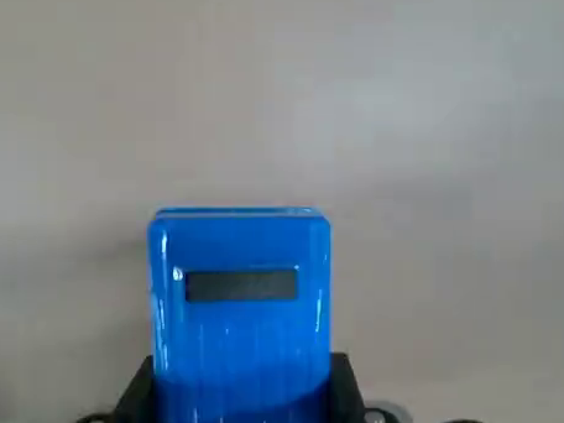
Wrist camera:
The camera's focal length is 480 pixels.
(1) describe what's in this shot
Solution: A glossy blue box-like object with a dark rectangular strip sits between black gripper-like parts at the bottom, against a plain greyish surface.
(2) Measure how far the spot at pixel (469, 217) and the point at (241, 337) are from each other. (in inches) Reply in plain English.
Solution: Roughly 7 in in a straight line.
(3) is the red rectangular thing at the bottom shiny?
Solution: It does look shiny, but it's blue, not red.
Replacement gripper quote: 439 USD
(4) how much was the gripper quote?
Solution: 439 USD
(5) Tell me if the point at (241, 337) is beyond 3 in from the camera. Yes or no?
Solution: Yes.
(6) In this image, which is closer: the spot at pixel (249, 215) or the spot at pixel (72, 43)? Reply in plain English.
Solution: Going with the spot at pixel (249, 215).
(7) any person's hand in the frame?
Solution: No, none visible.
